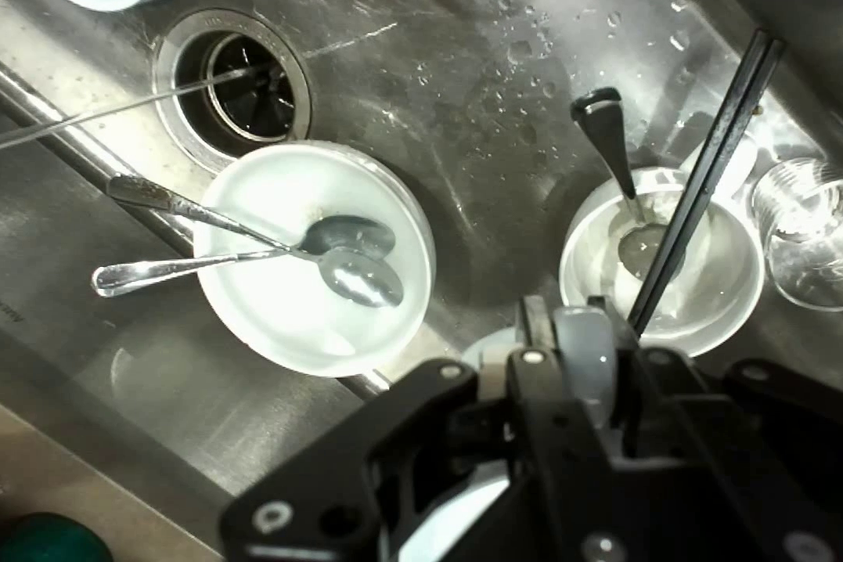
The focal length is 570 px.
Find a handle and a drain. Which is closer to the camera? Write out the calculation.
Handle: pixel (119, 279), depth ≈ 37.0 cm
Drain: pixel (247, 114), depth ≈ 43.6 cm
Compare the depths: 37.0 < 43.6
Answer: handle
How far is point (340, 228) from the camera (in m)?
0.390
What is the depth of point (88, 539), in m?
0.328
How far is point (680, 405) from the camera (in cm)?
10.2
